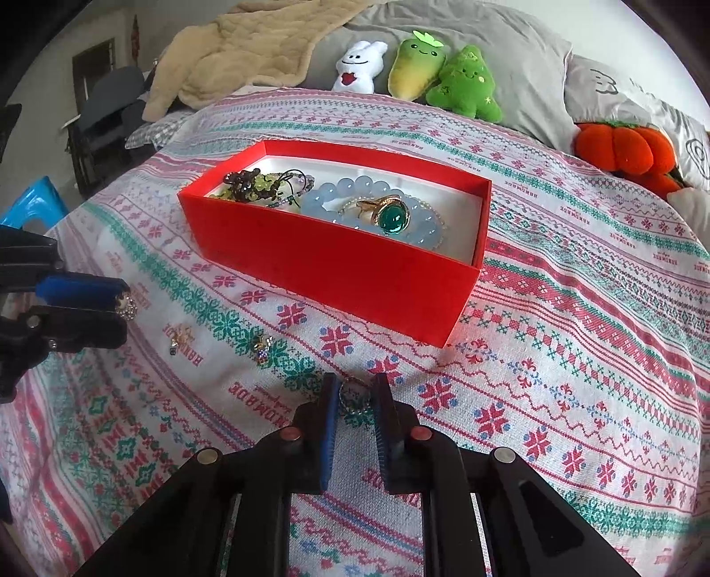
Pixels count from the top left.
Q: What distance is there between the red box seen at column 337, row 271 and the green stone seen at column 392, row 218, in cm?
A: 3.9 cm
Q: Compared with the spot at column 408, row 262, is the green stone seen at column 392, row 218 closer to the camera? (Y/N)
A: N
Q: Which is nearer to us in this shot, the red box seen at column 337, row 271 or the spot at column 360, row 231?
A: the spot at column 360, row 231
Q: Quick one: depth of the spot at column 442, row 171, in cm?
A: 15.0 cm
